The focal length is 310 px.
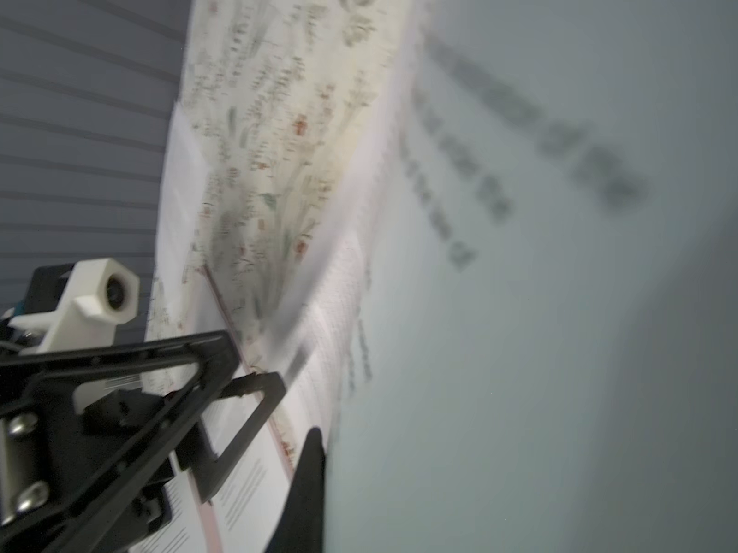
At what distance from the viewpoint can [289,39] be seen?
9.24 inches

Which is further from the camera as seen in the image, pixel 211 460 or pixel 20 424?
pixel 211 460

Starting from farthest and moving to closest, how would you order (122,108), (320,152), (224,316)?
1. (122,108)
2. (224,316)
3. (320,152)

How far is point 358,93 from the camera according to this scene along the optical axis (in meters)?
0.189

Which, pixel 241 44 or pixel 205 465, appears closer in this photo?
pixel 205 465

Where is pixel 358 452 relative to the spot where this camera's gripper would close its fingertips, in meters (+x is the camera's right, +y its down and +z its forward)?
(0.008, 0.024, 0.045)

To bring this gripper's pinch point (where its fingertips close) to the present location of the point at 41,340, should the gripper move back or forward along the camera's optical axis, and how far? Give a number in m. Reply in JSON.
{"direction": "forward", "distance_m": 0.053}

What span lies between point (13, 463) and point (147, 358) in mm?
42

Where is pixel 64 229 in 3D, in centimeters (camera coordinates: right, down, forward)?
(-54.1, -7.9, 48.0)

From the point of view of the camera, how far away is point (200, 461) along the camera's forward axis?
0.181m

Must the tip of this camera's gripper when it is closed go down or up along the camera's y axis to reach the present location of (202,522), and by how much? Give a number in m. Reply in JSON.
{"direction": "down", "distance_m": 0.269}

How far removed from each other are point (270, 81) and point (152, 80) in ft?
1.094

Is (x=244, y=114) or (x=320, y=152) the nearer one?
(x=320, y=152)

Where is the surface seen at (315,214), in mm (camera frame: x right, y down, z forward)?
(-41, -43, 223)

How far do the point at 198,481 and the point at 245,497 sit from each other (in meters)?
0.180

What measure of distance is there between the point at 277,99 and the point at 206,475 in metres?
0.264

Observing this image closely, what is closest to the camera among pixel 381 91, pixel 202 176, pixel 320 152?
pixel 381 91

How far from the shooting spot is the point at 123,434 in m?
0.145

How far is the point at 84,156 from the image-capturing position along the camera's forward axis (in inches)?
17.24

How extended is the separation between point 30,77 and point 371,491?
60.1cm

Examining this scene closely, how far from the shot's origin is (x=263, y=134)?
0.882ft

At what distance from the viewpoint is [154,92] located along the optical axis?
1.464ft

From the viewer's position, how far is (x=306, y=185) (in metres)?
0.228

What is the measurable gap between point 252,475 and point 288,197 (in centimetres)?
26.5

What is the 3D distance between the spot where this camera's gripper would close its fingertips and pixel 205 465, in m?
0.136

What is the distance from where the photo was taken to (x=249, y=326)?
305mm

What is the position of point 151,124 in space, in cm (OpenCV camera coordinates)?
(-36.4, -24.0, 46.9)
